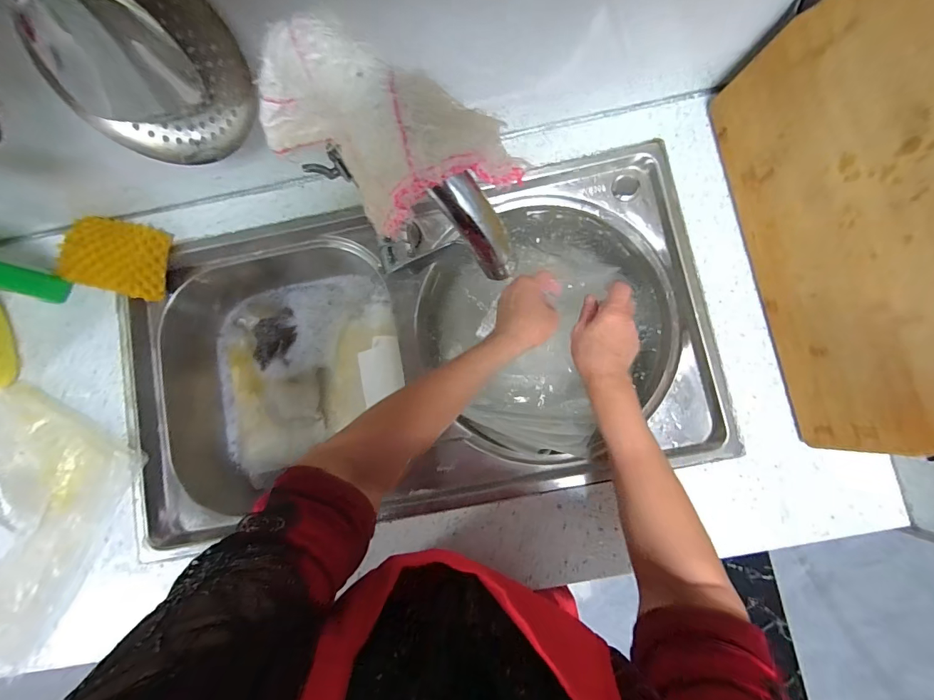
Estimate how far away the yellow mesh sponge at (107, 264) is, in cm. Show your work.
Edges: (59, 247), (167, 268)
True size ≈ 14.1 cm
Apparent size = √((167 - 59)² + (268 - 247)²) = 110 px
Focal length ≈ 410 px
Distance from the camera = focal length × true size / apparent size = 410 × 14.1 / 110 = 52.6 cm
